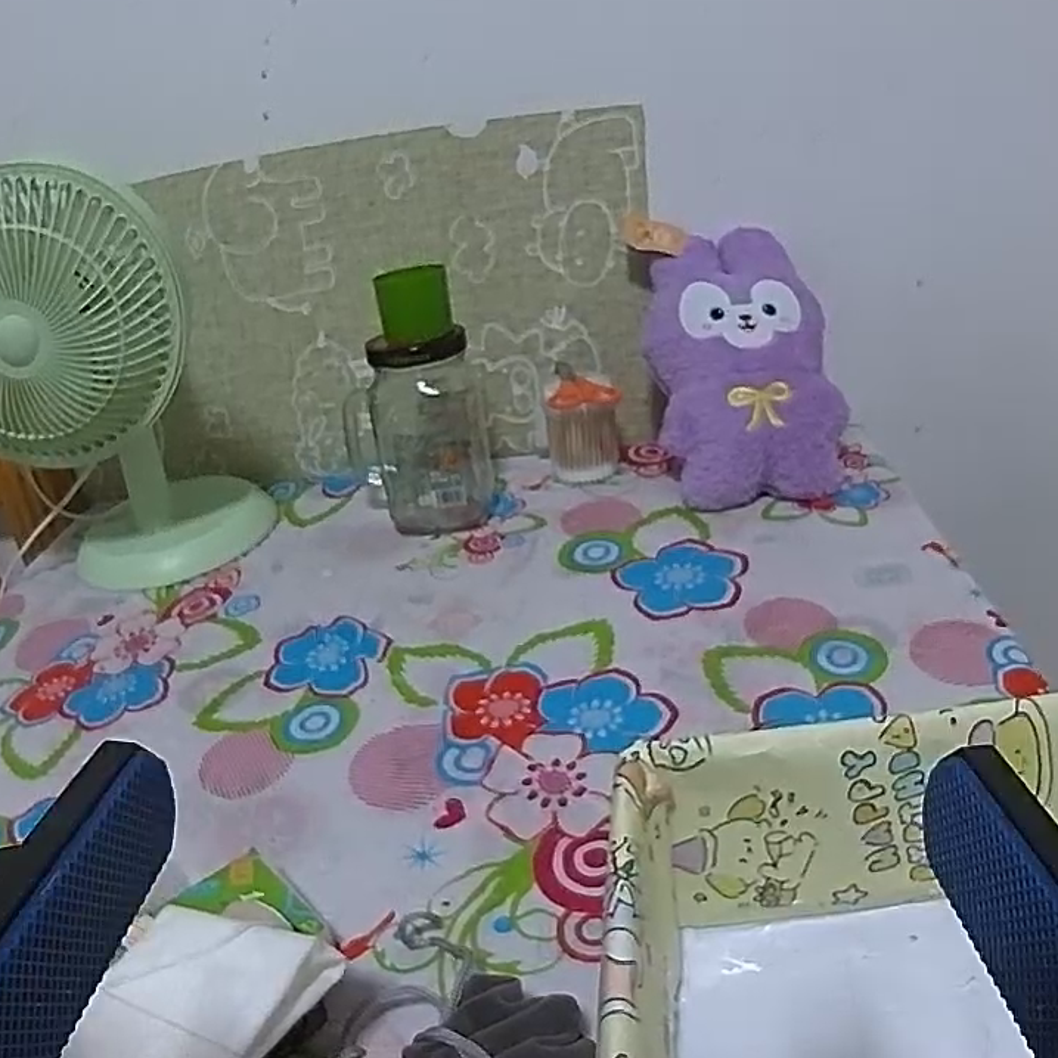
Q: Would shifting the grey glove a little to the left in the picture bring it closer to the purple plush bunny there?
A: no
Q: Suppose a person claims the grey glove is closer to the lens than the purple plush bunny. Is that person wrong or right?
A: right
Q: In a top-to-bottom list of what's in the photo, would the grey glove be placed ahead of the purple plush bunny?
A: no
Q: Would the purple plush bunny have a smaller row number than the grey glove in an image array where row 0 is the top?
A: yes
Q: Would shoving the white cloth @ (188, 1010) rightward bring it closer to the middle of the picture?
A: yes
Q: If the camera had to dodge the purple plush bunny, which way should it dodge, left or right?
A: left
